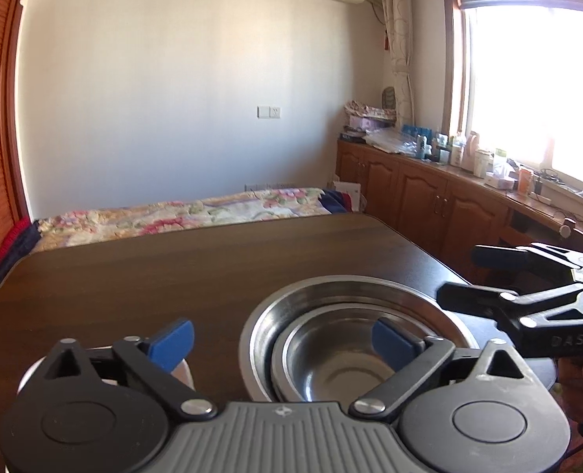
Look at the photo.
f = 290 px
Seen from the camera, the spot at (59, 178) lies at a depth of 1.59 m.
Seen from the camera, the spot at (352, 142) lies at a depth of 2.12 m.
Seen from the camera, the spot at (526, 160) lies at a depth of 1.26 m.
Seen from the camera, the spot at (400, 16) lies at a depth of 1.59 m.
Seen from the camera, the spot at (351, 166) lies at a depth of 2.14 m.
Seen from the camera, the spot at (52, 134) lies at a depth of 1.45 m.
